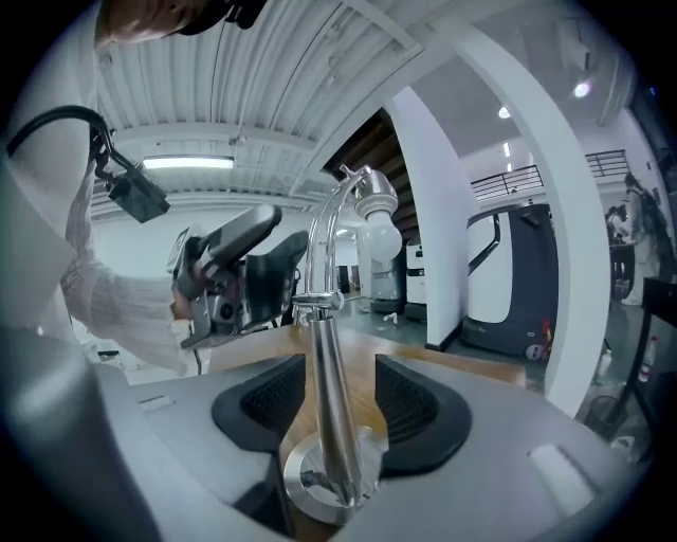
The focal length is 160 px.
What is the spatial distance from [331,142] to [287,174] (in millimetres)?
1065

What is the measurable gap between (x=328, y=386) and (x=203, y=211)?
3.40 m

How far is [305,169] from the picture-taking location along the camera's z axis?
2036 millimetres

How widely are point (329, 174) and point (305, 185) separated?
0.61 metres

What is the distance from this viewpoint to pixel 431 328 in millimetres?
1064

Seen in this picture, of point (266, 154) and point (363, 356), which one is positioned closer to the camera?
point (363, 356)

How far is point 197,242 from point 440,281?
1.28m

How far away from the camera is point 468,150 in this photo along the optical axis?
141.77 inches

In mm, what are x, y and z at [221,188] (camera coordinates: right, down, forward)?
(-2128, -1532, 2316)

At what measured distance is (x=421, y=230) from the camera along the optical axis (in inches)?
42.26

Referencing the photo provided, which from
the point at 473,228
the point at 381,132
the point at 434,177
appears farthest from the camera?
the point at 381,132

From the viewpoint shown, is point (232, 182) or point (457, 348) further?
point (232, 182)

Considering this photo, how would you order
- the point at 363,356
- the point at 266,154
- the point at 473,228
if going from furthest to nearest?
the point at 266,154 > the point at 473,228 > the point at 363,356

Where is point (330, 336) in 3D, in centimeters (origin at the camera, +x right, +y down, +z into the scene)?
(-0.7, 5.1, 12.4)

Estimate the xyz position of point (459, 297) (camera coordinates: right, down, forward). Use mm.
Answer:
(1125, 230, 1278)

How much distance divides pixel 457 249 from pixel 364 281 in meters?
2.76

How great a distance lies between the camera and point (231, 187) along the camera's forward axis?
236.6 cm

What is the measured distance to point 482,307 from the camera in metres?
0.90

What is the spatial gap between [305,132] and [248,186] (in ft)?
5.01

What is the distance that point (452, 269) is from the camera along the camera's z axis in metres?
1.20

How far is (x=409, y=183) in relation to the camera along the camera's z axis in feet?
6.48

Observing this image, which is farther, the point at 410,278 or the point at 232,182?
the point at 232,182

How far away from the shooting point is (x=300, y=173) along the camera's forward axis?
2.11 m
